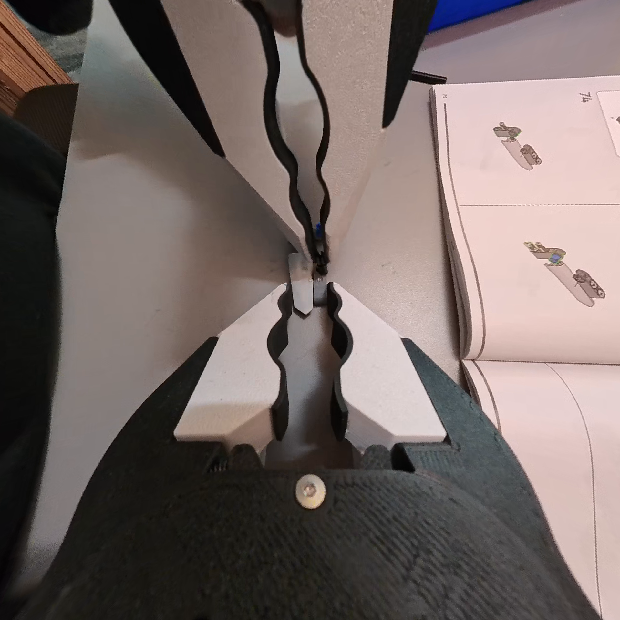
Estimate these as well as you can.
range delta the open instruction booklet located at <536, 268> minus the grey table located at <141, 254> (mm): -40
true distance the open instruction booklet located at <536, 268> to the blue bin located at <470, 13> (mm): 216
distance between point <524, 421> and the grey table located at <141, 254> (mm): 234
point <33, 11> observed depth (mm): 152
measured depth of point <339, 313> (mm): 107
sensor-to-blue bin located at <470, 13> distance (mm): 200
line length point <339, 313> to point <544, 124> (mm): 199
